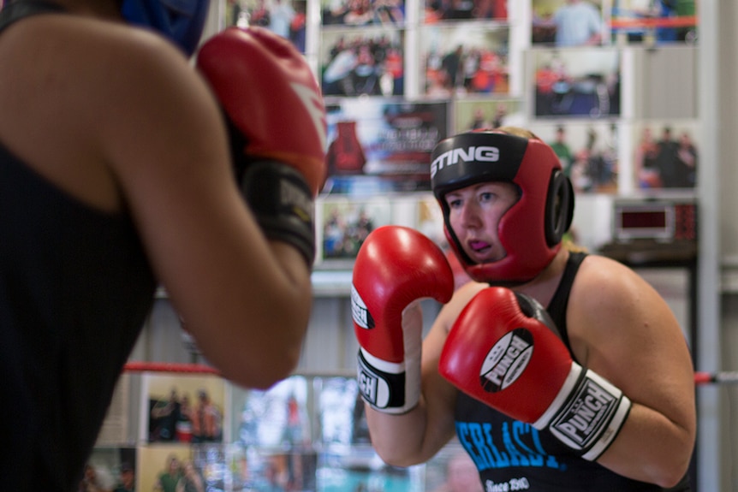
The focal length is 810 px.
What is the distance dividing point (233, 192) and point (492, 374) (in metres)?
0.81

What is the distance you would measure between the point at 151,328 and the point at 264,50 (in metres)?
3.68

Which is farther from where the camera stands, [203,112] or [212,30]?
[212,30]

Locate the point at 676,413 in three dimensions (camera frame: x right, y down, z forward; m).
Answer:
(0.53, 0.29, 1.40)

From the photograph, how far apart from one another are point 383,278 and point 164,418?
9.28ft

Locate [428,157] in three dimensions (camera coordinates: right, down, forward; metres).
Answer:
(0.30, -0.45, 4.13)

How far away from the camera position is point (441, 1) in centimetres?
418

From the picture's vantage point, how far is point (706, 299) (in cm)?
368

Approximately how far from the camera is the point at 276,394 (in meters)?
3.93

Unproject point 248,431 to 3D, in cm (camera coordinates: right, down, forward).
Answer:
(-59, 91, 397)

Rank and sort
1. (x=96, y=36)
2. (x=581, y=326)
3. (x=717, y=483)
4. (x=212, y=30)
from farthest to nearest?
(x=212, y=30) → (x=717, y=483) → (x=581, y=326) → (x=96, y=36)

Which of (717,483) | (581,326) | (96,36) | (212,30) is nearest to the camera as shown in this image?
(96,36)

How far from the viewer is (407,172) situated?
412 cm

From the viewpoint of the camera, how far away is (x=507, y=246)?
5.01 feet

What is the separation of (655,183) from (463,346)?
2.75 m

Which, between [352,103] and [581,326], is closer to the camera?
[581,326]

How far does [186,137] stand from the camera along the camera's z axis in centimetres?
65

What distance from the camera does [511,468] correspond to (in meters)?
1.52

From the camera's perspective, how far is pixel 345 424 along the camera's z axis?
3865mm

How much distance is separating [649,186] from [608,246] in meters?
0.41

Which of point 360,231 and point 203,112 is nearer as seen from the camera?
point 203,112

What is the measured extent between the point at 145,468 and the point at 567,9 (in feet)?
9.86

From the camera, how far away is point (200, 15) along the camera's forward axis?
831 mm
